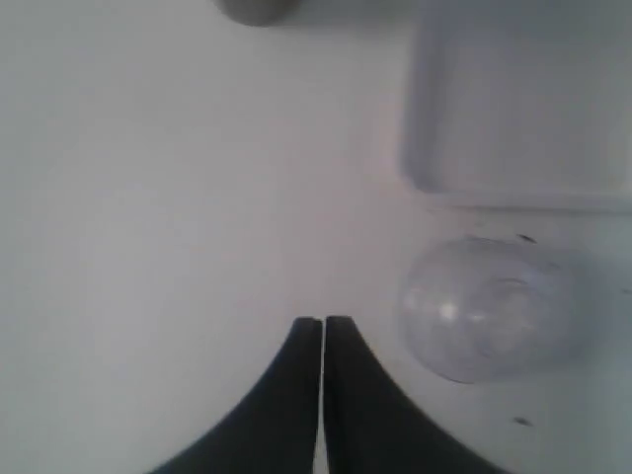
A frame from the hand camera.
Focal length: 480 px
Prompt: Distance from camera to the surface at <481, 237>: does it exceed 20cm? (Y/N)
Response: Y

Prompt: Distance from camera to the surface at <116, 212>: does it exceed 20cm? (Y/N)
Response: Y

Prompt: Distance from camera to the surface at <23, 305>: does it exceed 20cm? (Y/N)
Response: Y

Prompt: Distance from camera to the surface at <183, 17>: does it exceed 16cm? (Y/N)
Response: Y

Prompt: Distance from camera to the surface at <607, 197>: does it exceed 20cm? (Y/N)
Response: Y

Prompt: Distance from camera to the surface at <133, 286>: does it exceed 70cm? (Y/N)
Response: N

